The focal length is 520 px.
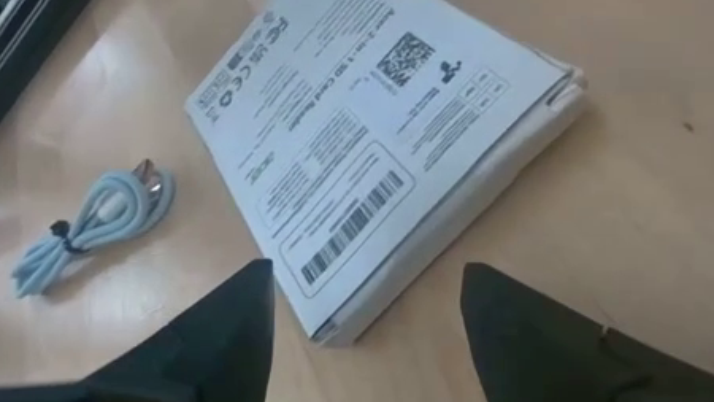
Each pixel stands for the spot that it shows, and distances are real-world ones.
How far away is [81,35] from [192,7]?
0.132m

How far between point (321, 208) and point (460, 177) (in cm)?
3.9

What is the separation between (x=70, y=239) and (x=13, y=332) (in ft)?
0.254

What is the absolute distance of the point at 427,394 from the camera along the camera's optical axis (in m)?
0.116

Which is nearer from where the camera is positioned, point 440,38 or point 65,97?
point 440,38

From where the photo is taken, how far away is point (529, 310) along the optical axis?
0.082 meters

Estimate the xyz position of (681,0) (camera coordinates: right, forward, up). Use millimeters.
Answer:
(70, 114, 43)

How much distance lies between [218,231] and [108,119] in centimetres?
13.0

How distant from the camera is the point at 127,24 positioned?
0.296 meters

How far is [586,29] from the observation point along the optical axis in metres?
0.125

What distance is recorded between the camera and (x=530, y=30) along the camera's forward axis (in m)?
0.134

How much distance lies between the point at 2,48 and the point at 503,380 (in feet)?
1.444

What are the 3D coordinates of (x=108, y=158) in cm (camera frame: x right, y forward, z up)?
(-12.4, 25.2, 2.1)

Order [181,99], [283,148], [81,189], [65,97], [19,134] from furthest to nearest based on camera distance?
[19,134] > [65,97] > [81,189] > [181,99] > [283,148]

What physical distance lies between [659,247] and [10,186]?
35.4 cm

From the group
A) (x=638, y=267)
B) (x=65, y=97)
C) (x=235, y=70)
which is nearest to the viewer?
(x=638, y=267)

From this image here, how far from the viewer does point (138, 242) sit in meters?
0.209

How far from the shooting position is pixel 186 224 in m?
0.193

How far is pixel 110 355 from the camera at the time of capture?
19.4 centimetres

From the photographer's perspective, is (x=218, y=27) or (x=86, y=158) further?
(x=86, y=158)

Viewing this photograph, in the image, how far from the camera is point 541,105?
11.0cm

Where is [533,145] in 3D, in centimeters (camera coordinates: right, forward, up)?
(3.8, 11.3, 1.2)

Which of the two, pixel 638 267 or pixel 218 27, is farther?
pixel 218 27
